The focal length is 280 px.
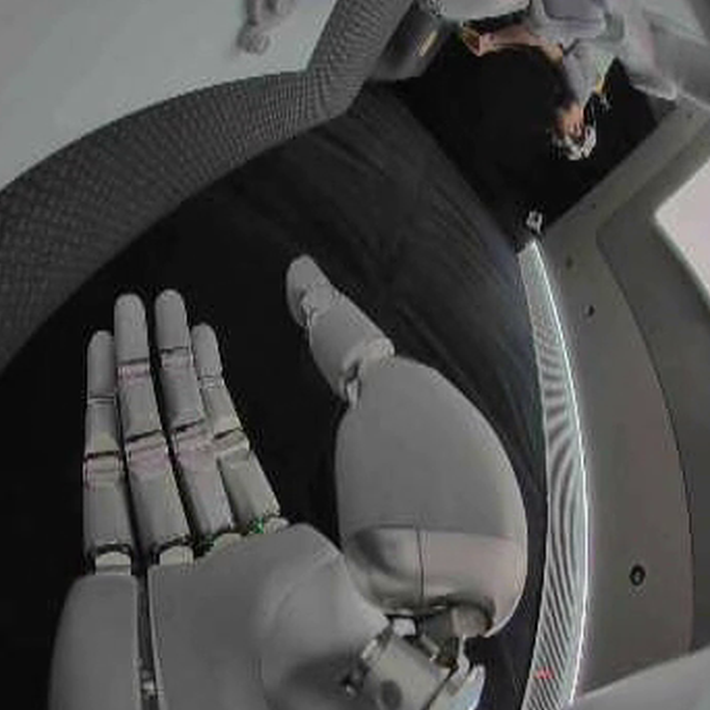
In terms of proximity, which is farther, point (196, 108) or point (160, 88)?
point (196, 108)

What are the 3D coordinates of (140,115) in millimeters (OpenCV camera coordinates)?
(-137, -137, 127)

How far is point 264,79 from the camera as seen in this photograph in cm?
24.5

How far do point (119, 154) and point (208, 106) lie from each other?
9.8cm

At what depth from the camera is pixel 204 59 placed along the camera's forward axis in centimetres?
14.7

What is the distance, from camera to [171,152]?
0.186 meters

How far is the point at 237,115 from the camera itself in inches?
9.78

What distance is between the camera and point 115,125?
11.2 cm

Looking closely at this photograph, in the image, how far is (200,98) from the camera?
0.176 metres

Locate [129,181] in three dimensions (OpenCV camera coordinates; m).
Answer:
(-0.170, -0.115, 0.156)

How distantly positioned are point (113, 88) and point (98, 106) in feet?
0.041

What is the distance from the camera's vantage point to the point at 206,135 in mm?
221

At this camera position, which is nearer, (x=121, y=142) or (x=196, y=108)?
(x=121, y=142)

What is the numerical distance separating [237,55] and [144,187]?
0.126 m

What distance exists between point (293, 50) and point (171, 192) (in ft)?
0.642

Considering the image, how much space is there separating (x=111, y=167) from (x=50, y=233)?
0.188 ft

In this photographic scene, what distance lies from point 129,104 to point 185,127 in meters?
0.077

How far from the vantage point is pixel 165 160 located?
0.185 m

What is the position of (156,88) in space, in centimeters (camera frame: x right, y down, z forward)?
(-12.3, -15.0, 12.5)

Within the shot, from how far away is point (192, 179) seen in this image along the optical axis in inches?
9.73
